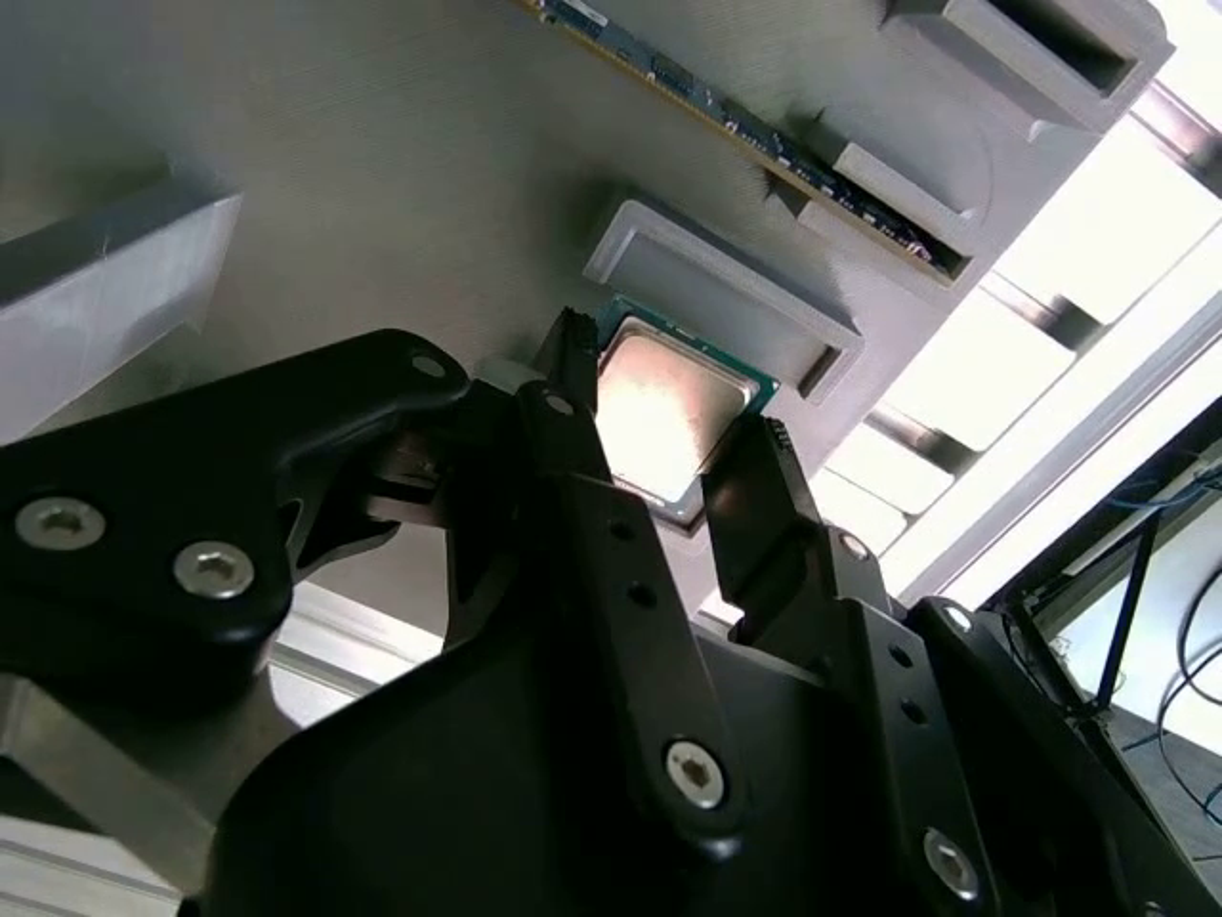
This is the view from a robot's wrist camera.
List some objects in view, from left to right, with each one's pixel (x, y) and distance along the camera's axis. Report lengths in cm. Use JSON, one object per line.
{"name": "silver metal block", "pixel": [83, 297], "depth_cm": 11.8}
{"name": "silver metal block", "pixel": [161, 789], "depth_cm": 5.8}

